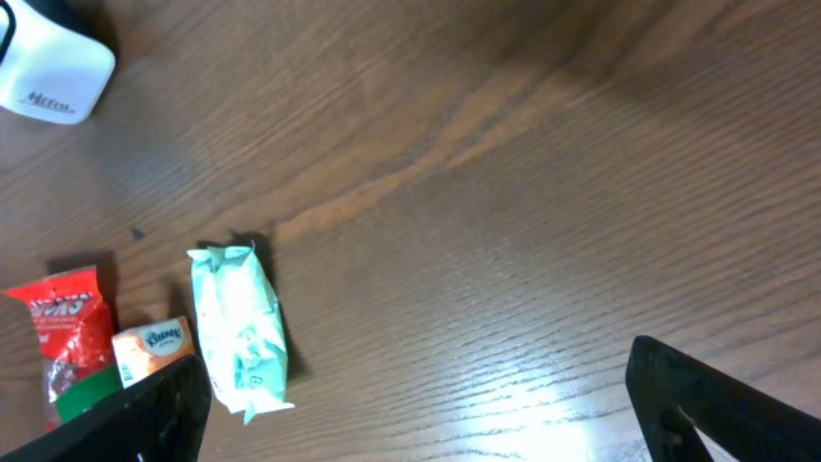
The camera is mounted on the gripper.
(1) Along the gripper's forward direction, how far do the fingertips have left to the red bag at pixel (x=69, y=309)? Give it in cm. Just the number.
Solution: 22.6
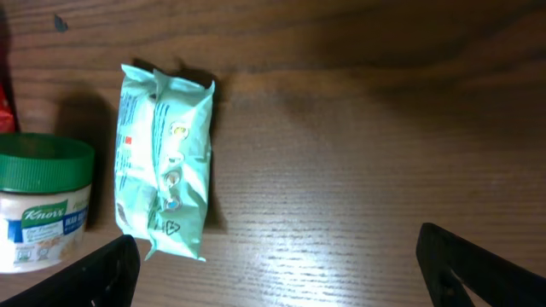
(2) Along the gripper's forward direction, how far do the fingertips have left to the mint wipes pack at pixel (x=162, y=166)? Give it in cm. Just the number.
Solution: 8.7
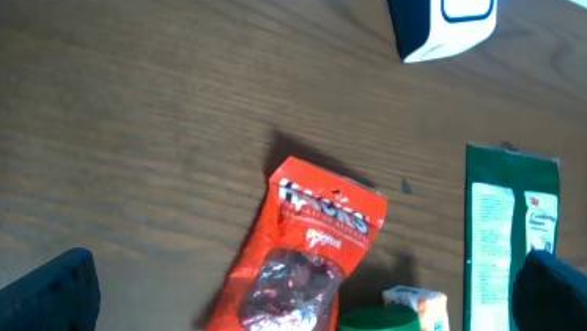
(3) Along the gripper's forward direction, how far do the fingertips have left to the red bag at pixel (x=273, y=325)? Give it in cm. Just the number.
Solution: 19.0
